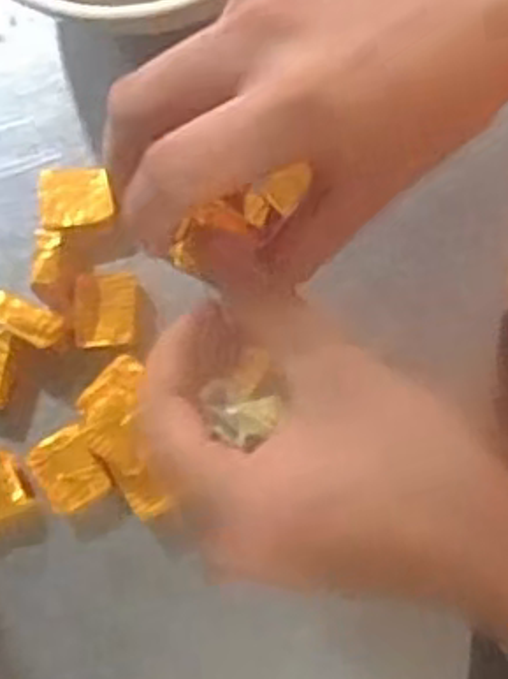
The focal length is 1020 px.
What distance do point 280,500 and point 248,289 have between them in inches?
2.53

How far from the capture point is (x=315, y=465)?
0.29 metres

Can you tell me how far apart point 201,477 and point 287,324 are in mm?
52

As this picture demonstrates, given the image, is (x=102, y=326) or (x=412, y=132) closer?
(x=412, y=132)

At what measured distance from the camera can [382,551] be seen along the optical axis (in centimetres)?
28.4

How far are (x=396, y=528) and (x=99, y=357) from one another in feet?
0.57

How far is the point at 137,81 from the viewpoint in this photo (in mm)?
285

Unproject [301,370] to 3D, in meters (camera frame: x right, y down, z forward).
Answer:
(0.014, 0.009, 0.292)

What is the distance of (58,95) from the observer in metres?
0.45

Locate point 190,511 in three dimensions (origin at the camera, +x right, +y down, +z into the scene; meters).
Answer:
(-0.017, 0.047, 0.287)

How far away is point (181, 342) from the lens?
0.31 m

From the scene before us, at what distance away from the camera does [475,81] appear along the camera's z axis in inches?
11.46

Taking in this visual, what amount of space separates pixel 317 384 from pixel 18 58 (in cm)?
24.3

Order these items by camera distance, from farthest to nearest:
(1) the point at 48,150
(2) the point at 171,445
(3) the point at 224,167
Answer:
(1) the point at 48,150, (2) the point at 171,445, (3) the point at 224,167

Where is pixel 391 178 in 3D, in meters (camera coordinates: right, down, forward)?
(0.040, -0.047, 0.296)

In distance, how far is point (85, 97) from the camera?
0.44 m

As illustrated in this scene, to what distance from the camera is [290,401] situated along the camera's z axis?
29.1 centimetres

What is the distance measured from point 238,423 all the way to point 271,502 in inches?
0.97

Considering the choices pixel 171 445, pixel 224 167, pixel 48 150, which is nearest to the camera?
pixel 224 167

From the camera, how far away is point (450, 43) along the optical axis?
281mm

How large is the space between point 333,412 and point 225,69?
0.325 ft

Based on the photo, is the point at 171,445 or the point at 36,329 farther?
the point at 36,329

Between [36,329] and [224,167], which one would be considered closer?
[224,167]
